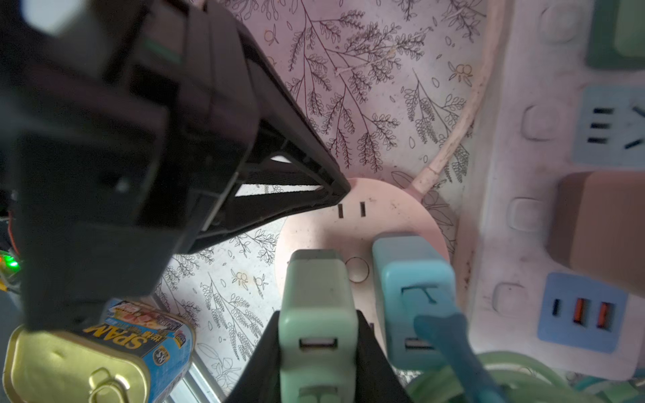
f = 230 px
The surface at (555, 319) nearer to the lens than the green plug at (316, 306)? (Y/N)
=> N
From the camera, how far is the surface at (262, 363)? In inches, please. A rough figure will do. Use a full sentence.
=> The camera sees the surface at (262, 363) at a depth of 3in.
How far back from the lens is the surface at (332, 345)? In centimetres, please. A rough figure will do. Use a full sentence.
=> Seen from the camera, the surface at (332, 345) lies at a depth of 7cm.
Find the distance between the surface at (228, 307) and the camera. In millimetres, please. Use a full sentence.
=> The range from the camera to the surface at (228, 307) is 180mm.
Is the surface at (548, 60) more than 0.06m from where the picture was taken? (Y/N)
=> Y
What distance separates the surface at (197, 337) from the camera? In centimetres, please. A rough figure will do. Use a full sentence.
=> From the viewpoint of this photo, the surface at (197, 337) is 19cm away.
